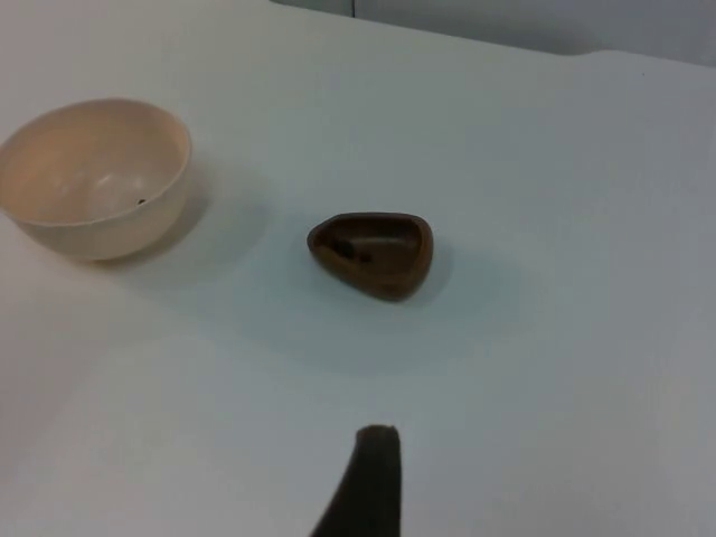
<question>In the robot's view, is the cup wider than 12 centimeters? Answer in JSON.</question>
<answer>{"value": false}</answer>
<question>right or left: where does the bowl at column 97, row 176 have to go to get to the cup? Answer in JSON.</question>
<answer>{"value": "right"}</answer>
